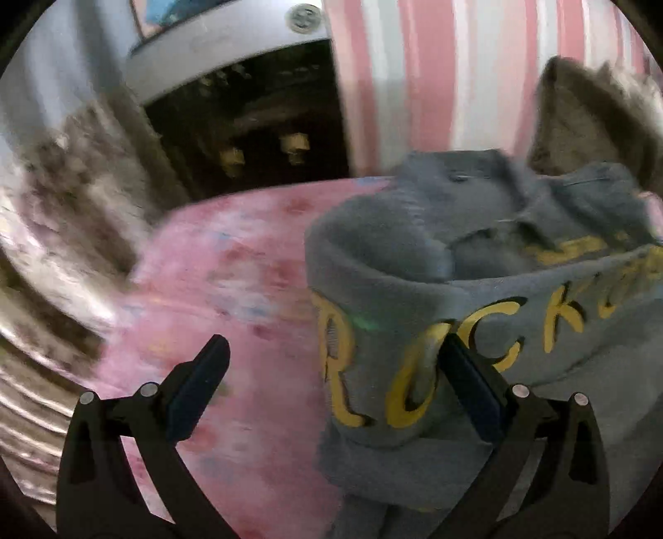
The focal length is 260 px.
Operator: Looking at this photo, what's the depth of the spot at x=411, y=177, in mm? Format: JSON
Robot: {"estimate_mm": 237}
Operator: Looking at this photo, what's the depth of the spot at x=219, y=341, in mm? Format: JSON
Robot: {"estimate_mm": 101}
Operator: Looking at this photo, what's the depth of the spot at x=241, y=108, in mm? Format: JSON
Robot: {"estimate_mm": 343}
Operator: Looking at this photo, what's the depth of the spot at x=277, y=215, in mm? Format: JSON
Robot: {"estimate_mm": 273}
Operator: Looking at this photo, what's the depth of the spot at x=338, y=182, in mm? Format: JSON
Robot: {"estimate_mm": 297}
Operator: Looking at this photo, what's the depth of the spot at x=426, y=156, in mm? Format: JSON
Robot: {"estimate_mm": 262}
